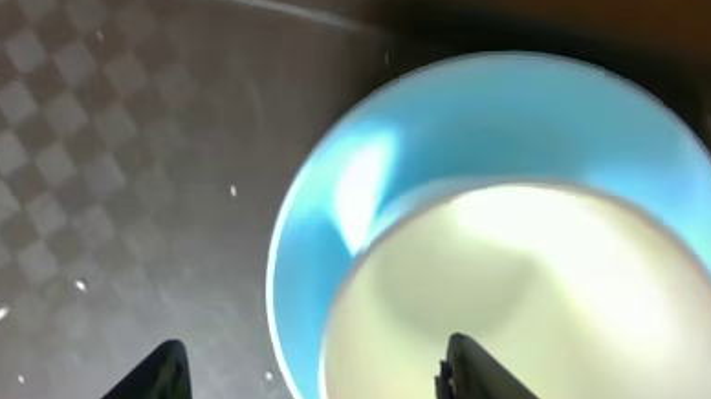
Check which of the light blue bowl seen at [339, 202] and pixel [495, 319] is farther from the camera. Use a full sentence.
Answer: Comparing how far the light blue bowl seen at [339, 202] and pixel [495, 319] are from the camera, the farther is pixel [495, 319].
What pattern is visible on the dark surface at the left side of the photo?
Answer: A checkerboard pattern
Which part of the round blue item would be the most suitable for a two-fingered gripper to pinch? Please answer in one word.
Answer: Rim
Tell me the distance from the viewpoint to the spot seen at [0, 310]. Use a full sentence.
Answer: The scene depth at the spot seen at [0, 310] is 7.9 inches.
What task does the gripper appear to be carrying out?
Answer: Possibly picking up or placing dishware
